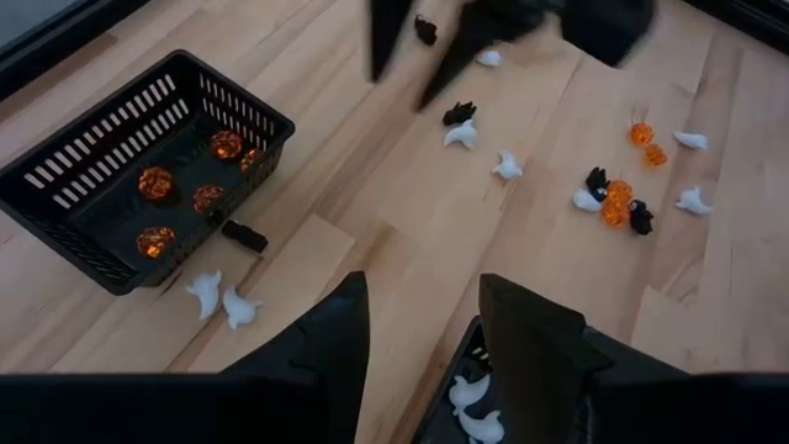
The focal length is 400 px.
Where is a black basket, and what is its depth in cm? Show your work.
Location: (72, 197)
Edge pixels: (56, 251), (228, 79)
Size in pixels = √((228 - 56)² + (251 - 79)²) = 243 px
Real size ≈ 15.7 cm
Distance = focal length · real size / size in pixels = 400 · 15.7 / 243 = 25.8 cm
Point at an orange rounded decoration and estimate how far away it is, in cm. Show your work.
Location: (157, 236)
Edge pixels: (141, 253), (167, 227)
Size in pixels = √((167 - 141)² + (253 - 227)²) = 37 px
Real size ≈ 2.5 cm
Distance = focal length · real size / size in pixels = 400 · 2.5 / 37 = 27.0 cm
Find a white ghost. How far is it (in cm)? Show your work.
Location: (204, 287)
Edge pixels: (201, 275), (216, 308)
Size in pixels = √((216 - 201)² + (308 - 275)²) = 36 px
Real size ≈ 2.5 cm
Distance = focal length · real size / size in pixels = 400 · 2.5 / 36 = 27.8 cm
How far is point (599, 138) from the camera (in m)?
0.409
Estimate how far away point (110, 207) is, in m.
0.293
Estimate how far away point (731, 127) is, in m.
0.452
